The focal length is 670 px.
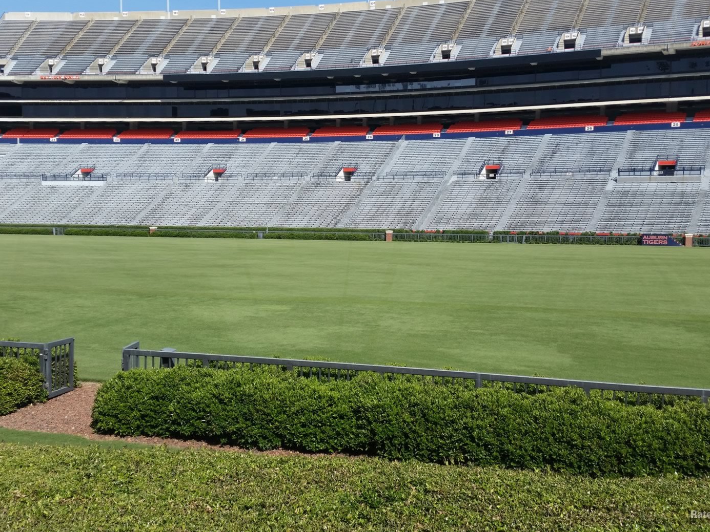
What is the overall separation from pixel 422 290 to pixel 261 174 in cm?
4785

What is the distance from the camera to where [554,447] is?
23.1 ft

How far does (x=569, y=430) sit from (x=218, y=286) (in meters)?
15.6

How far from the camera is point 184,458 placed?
22.4 feet

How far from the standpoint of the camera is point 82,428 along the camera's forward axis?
833 cm

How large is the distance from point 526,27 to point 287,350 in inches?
2571

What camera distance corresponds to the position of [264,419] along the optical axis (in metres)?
7.73

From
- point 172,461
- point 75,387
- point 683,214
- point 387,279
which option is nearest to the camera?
point 172,461

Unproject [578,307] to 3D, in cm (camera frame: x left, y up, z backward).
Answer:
(-582, -110, -1783)

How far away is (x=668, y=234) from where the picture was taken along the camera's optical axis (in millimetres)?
46324

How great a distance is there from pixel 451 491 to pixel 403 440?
4.47ft

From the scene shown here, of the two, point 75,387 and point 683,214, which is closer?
point 75,387

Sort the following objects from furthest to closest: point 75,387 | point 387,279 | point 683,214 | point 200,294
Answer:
point 683,214
point 387,279
point 200,294
point 75,387

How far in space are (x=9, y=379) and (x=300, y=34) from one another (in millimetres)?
74705

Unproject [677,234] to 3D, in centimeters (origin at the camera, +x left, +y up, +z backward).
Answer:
(-2143, 211, -4575)

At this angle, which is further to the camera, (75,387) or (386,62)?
(386,62)

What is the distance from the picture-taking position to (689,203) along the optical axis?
166 ft

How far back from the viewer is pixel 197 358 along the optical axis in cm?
880

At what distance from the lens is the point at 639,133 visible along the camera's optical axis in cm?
6138

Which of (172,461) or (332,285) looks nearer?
(172,461)

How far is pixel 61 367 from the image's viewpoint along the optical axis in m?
9.71

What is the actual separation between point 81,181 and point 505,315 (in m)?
60.4

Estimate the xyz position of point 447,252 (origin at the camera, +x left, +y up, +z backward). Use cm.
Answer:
(-506, 76, -3700)
